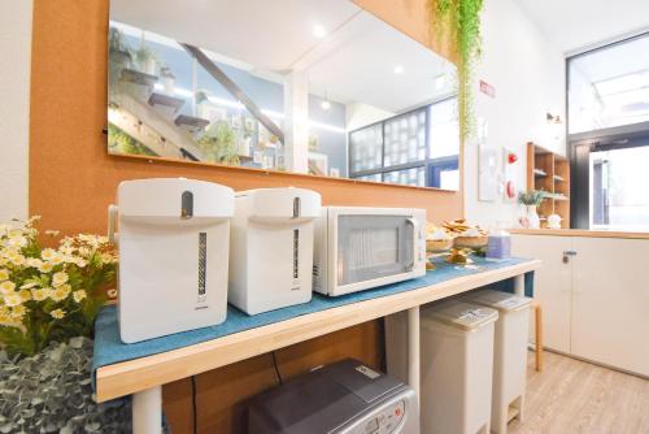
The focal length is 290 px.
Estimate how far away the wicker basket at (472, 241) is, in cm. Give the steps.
Opposite edges: (453, 242), (487, 241)
Physical size ≈ 18.8 cm
Size in the image = √((487 − 453)² + (242 − 241)²) = 34 px
Depth = focal length × physical size ÷ size in the image = 290 × 18.8 ÷ 34 = 160.4 cm
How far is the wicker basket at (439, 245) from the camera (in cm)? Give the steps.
Opposite edges: (425, 246), (452, 245)
Physical size ≈ 13.0 cm
Size in the image = √((452 − 425)² + (246 − 245)²) = 27 px
Depth = focal length × physical size ÷ size in the image = 290 × 13.0 ÷ 27 = 139.6 cm
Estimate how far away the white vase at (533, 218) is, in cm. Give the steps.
Opposite edges: (531, 205), (534, 228)
Physical size ≈ 23.6 cm
Size in the image = √((534 − 531)² + (228 − 205)²) = 23 px
Depth = focal length × physical size ÷ size in the image = 290 × 23.6 ÷ 23 = 297.6 cm
